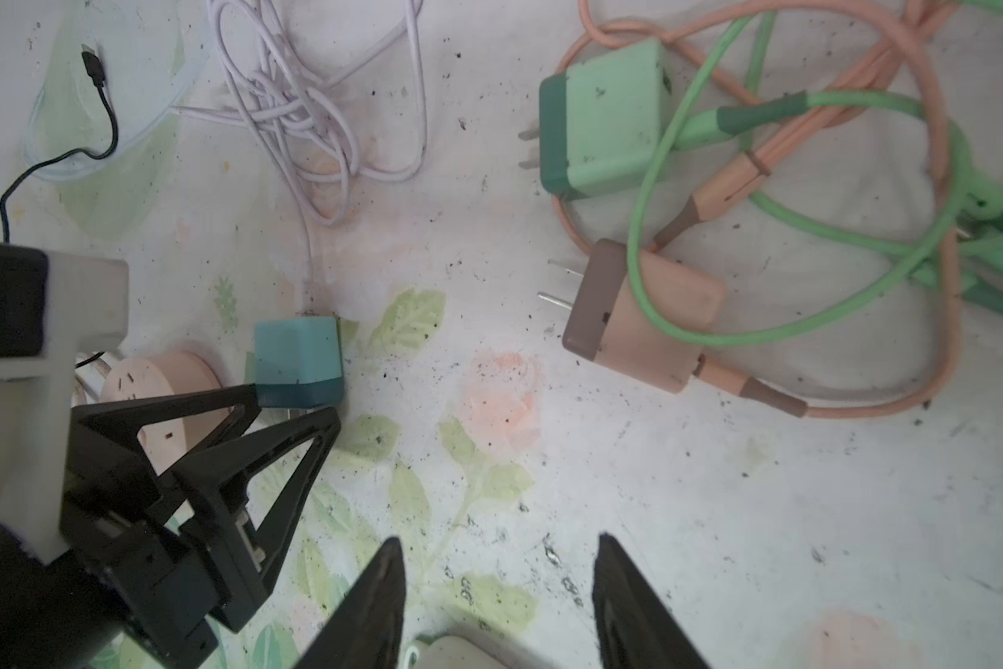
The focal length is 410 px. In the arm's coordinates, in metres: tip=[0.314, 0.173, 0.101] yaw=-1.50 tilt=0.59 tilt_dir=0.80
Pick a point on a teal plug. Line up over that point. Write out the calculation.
Teal plug: pixel (298, 374)
Spot straight below the gripper: (587, 439)
Offset right in the image ≈ -0.141 m
Offset up in the image ≈ 0.021 m
Image right, in the arm's axes = (cos(yaw), sin(yaw)) = (cos(-1.50), sin(-1.50)) = (0.071, -0.997)
Image up, in the arm's axes = (-sin(yaw), cos(yaw)) = (0.997, 0.071)
Move = offset right * image right + offset up * image up = -0.141 * (0.071, -0.997) + 0.021 * (0.997, 0.071) = (0.011, 0.142) m
Goal = tip + move = (0.314, 0.173) + (0.011, 0.142) = (0.325, 0.315) m
Length of the move = sqrt(0.011^2 + 0.142^2) = 0.142 m
Lined up before moving (within 0.02 m)? 0.142 >= 0.02, so no
